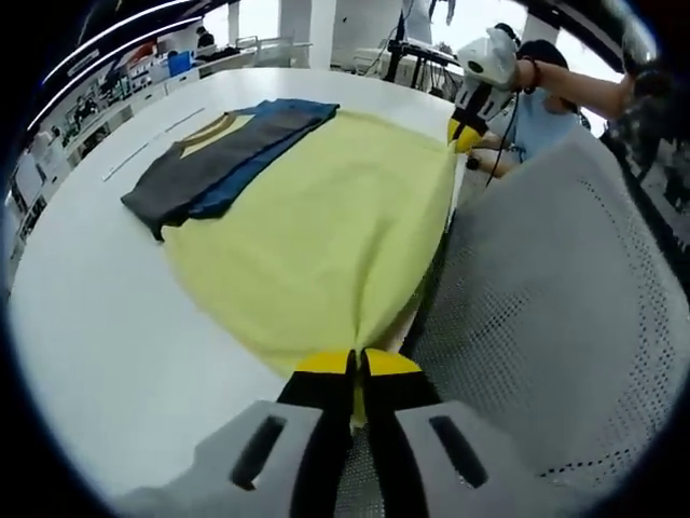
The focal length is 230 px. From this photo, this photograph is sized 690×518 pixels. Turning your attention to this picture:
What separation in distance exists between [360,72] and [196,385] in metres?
3.26

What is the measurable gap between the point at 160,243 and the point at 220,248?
0.08m

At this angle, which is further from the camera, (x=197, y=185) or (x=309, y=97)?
(x=309, y=97)

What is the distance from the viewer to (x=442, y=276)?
18.8 cm

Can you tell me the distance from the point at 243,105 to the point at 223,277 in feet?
1.39

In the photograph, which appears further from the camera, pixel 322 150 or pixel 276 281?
pixel 322 150

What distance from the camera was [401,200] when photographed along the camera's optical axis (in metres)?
0.22

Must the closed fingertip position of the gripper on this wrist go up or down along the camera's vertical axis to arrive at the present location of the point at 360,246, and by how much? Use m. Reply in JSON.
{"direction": "up", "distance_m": 0.057}

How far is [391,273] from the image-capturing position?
0.17 meters

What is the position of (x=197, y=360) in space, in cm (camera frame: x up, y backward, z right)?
(-7.4, -11.8, -11.0)

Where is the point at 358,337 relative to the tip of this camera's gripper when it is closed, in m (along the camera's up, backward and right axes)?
(-0.001, -0.013, 0.004)

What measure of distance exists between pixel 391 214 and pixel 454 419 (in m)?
0.18

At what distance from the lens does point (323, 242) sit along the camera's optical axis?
180 mm

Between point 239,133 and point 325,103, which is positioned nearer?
point 239,133

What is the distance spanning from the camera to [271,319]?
0.457ft

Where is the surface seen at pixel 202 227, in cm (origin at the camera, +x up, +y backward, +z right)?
(2.5, -17.5, -14.2)

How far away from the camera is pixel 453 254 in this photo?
0.637 ft

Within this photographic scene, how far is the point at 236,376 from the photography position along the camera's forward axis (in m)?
0.12

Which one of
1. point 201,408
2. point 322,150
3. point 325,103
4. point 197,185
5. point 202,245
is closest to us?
point 201,408

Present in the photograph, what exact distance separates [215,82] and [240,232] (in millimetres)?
868

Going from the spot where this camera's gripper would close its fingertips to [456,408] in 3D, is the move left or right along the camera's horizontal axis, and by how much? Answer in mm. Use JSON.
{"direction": "right", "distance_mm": 35}

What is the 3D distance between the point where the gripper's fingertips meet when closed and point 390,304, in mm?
42

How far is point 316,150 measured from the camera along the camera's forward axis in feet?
0.84

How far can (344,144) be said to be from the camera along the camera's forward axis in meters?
0.27

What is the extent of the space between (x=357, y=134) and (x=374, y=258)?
0.21 meters

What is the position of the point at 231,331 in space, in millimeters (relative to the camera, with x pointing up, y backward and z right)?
(-53, -134, -85)

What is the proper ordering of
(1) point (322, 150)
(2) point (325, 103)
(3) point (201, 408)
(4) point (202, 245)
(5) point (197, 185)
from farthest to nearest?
(2) point (325, 103) > (1) point (322, 150) > (5) point (197, 185) > (4) point (202, 245) > (3) point (201, 408)
